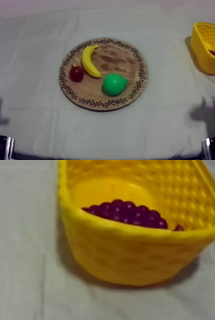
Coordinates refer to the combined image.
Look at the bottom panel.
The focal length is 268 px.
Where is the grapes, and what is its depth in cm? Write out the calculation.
Pixel: (128, 213)
Endpoints: (98, 205), (166, 222)
Size in the image = sqrt((166 - 98)^2 + (222 - 205)^2) = 70 px
Actual size: about 8.3 cm
Depth = focal length * actual size / size in the image = 268 * 8.3 / 70 = 31.8 cm
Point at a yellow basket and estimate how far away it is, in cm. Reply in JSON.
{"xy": [146, 255], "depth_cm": 23.6}
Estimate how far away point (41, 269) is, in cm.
29.6
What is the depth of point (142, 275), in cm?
27.4
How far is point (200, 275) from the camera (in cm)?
32.8
